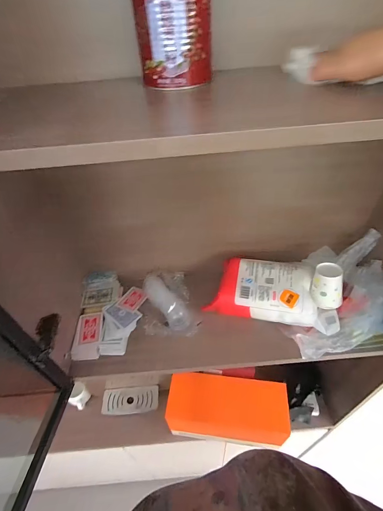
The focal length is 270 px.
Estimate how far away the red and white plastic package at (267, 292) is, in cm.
62.8
